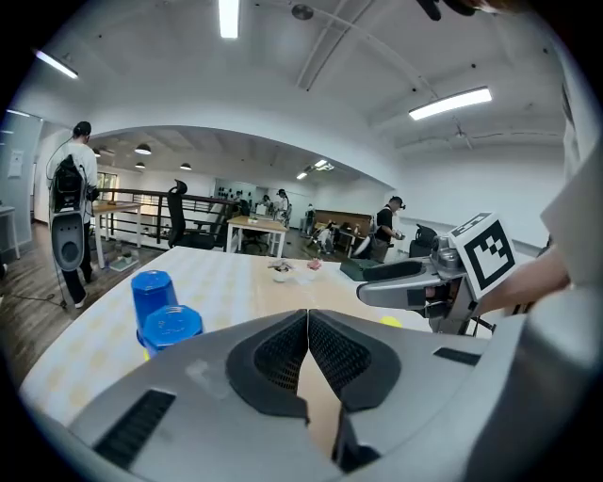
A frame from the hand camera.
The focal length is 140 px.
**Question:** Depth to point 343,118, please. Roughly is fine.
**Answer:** 7 ft.

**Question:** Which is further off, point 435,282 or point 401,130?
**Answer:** Point 401,130.

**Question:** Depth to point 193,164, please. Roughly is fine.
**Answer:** 12 ft.

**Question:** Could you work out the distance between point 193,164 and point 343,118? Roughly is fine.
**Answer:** 16 ft.

